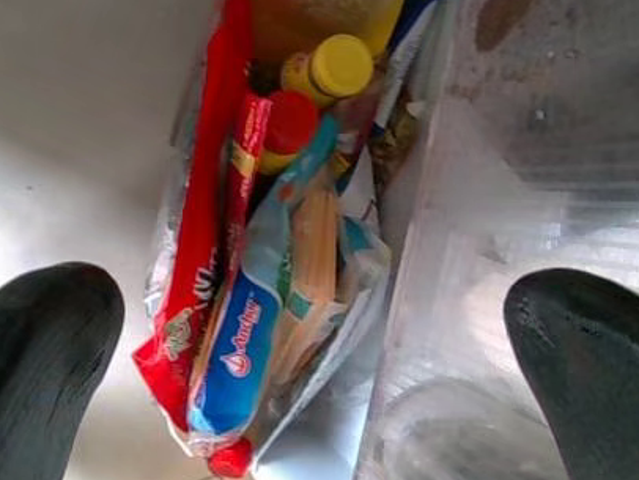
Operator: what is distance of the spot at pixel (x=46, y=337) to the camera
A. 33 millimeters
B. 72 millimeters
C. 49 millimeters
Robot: B
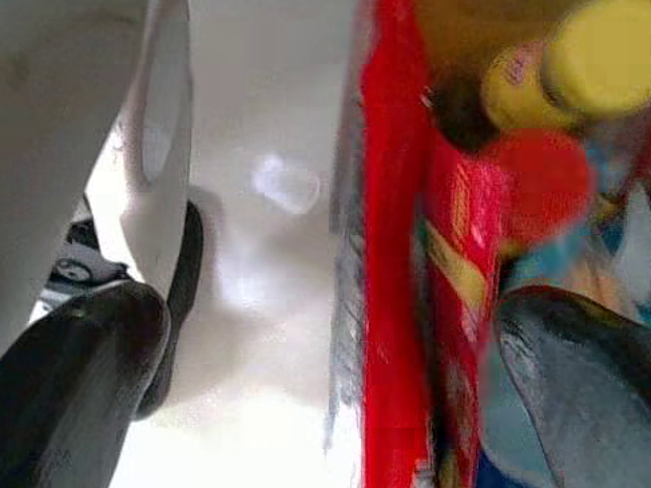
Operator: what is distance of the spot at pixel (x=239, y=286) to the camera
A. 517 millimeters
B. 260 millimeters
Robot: A
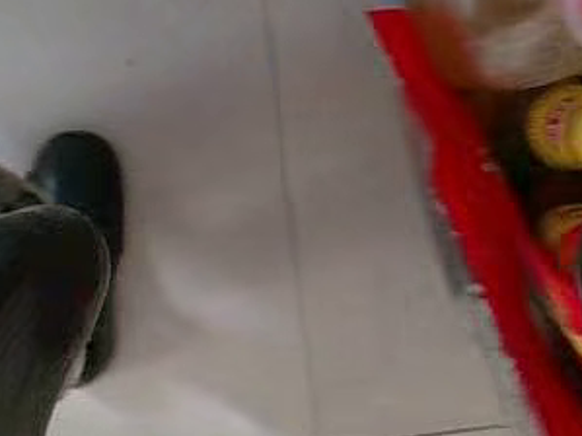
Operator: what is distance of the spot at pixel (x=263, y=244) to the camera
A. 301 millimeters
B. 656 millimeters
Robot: B
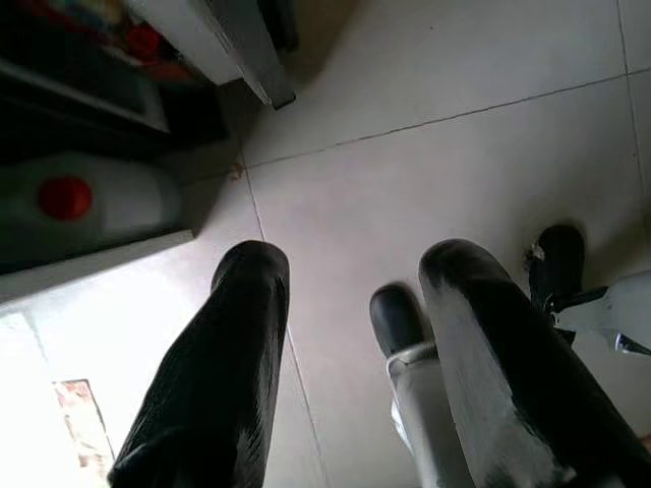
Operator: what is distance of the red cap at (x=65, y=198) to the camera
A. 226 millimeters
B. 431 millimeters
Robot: B
